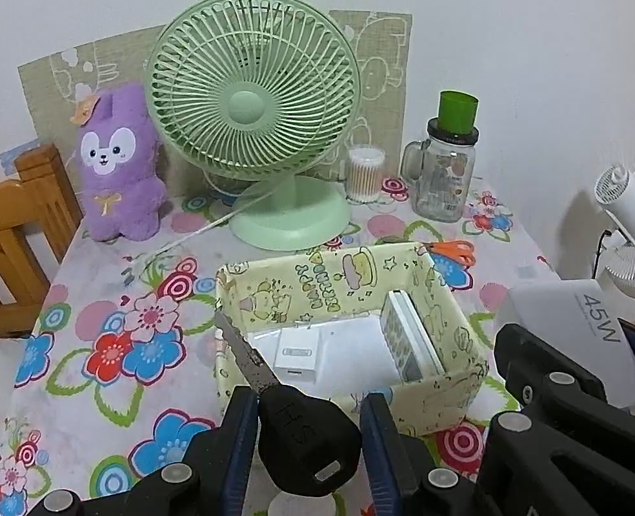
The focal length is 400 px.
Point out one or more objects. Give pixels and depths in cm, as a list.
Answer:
- key [301, 427]: 10.7 cm
- purple plush [120, 169]: 48.2 cm
- small white plug adapter [295, 353]: 35.1 cm
- green desk fan [253, 104]: 34.5 cm
- storage box [456, 382]: 25.8 cm
- cotton swab jar [366, 172]: 57.1 cm

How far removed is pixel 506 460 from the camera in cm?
5.8

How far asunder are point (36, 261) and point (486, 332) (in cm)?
77.4

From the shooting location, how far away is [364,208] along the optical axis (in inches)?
23.14

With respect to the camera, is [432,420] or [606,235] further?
[606,235]

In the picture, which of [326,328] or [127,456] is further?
[326,328]

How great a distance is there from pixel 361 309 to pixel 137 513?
0.35 metres

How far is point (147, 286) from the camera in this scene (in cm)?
46.5

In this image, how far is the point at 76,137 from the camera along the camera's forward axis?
1.709 feet

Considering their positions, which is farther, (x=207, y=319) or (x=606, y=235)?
(x=606, y=235)

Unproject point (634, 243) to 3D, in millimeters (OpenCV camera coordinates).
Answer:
(644, -48, 617)

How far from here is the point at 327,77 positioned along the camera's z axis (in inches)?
13.28

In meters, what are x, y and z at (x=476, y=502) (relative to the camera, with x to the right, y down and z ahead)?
(0.031, 0.046, 0.062)

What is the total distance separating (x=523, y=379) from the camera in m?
0.10

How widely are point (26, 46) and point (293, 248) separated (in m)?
0.51

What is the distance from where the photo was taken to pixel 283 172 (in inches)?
17.22

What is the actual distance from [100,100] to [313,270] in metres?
0.40

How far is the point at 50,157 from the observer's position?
0.50 m
